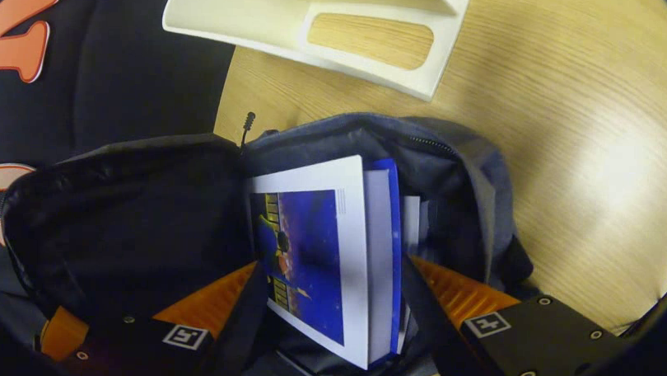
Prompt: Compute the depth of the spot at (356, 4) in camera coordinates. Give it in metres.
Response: 0.221 metres

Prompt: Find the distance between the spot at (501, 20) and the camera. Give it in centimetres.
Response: 13.1 centimetres

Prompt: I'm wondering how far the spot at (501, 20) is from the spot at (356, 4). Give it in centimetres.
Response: 16.2 centimetres

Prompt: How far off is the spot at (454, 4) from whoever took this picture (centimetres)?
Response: 15.2 centimetres

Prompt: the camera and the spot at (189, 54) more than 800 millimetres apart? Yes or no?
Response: No

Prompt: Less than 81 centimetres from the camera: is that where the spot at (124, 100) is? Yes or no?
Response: Yes

